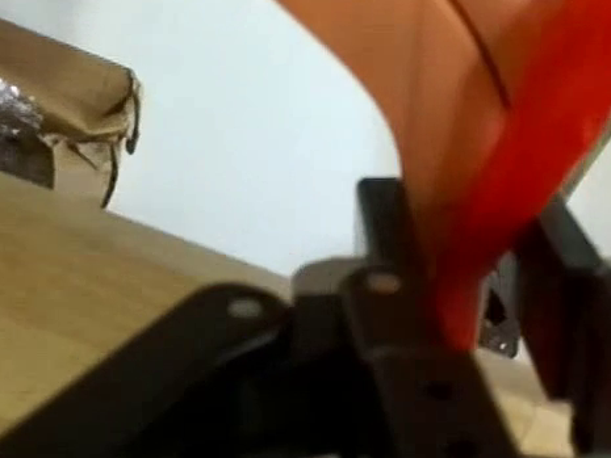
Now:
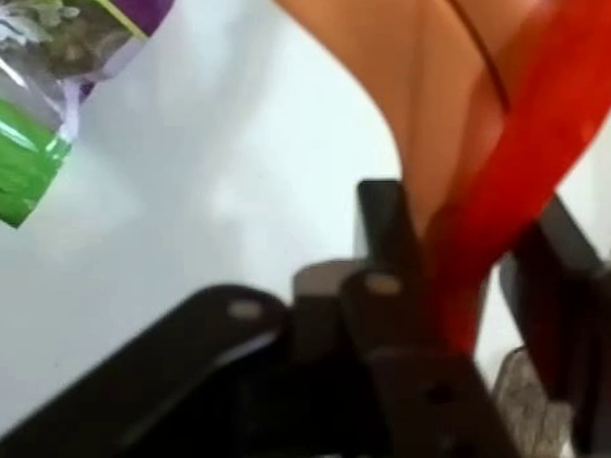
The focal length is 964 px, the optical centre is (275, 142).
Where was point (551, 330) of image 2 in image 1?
on the gripper
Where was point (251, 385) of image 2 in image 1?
on the gripper
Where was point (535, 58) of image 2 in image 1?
moved
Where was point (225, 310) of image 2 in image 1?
on the gripper
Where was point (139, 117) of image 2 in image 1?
out of view
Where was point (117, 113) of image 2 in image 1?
out of view
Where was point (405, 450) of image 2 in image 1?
on the gripper
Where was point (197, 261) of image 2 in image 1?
out of view
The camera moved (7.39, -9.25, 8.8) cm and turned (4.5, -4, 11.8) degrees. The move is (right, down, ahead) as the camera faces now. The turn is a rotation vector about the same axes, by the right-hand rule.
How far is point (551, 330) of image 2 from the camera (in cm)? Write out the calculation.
In image 1: it moves with the camera, so can't triangulate
Depth ≈ 14.0 cm
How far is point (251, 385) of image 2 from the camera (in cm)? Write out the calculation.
In image 1: it moves with the camera, so can't triangulate
Depth ≈ 11.5 cm
